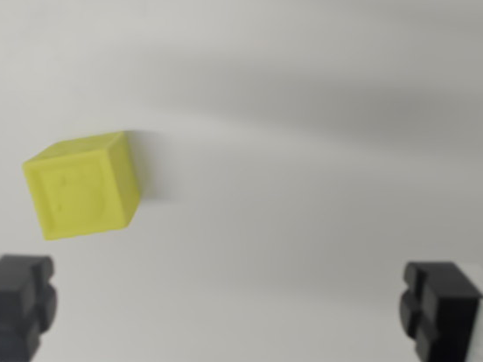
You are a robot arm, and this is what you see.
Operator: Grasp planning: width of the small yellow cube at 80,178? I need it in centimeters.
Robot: 6.9 cm
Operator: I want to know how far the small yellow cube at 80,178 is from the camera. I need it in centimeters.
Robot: 28.2 cm
